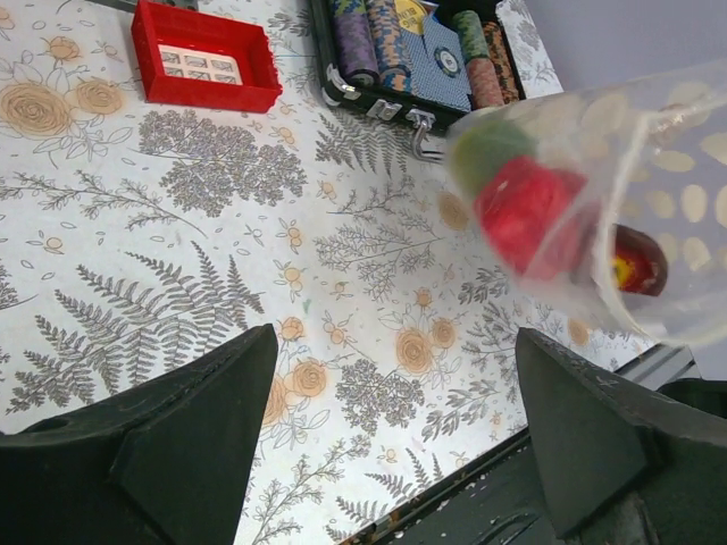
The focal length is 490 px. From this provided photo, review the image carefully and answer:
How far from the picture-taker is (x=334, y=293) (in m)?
0.406

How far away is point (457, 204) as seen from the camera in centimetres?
53.1

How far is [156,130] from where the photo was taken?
0.371 meters

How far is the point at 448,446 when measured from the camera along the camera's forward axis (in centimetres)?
41.5

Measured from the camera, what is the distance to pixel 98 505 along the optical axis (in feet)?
0.215

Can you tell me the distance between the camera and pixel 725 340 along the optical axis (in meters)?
0.684

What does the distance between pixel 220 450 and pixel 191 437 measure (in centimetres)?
1.7

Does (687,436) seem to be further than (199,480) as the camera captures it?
No

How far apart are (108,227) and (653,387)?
0.657 meters

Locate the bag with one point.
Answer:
(701, 193)

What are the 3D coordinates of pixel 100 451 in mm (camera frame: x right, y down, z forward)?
(-34, 23, 66)

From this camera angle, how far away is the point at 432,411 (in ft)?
1.374

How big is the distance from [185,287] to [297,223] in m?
0.107

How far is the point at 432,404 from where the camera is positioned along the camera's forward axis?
42.1 cm

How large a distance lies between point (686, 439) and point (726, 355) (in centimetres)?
80.8

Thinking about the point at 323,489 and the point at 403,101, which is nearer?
the point at 323,489

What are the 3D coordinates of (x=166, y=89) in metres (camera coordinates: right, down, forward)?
(-0.143, -0.134, 0.367)
